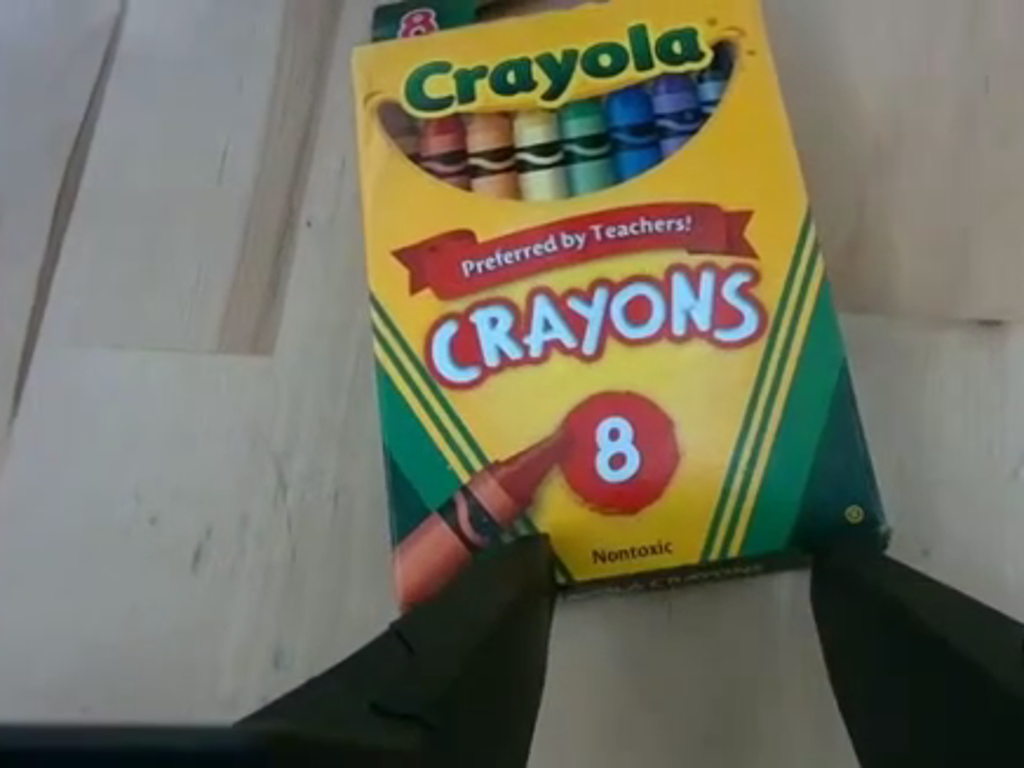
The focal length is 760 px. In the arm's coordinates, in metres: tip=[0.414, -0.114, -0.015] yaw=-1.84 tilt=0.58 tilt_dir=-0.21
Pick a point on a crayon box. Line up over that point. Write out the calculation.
Crayon box: at (621, 409)
Going straight down, the gripper lands at: (684, 561)
Error right in the picture ≈ -0.008 m
Error up in the picture ≈ 0.019 m
Picture right, in the arm's axes = (cos(yaw), sin(yaw)) = (cos(-1.84), sin(-1.84)) = (-0.266, -0.964)
Picture up, in the arm's axes = (-sin(yaw), cos(yaw)) = (0.964, -0.266)
Move = error right × picture right + error up × picture up = -0.008 × (-0.266, -0.964) + 0.019 × (0.964, -0.266) = (0.020, 0.003) m
Target = tip + move = (0.414, -0.114) + (0.020, 0.003) = (0.434, -0.111) m
Distance to move = √(0.020² + 0.003²) = 0.02022 m
Already lined up (within 0.02 m)? 0.02022 ≥ 0.02, so no
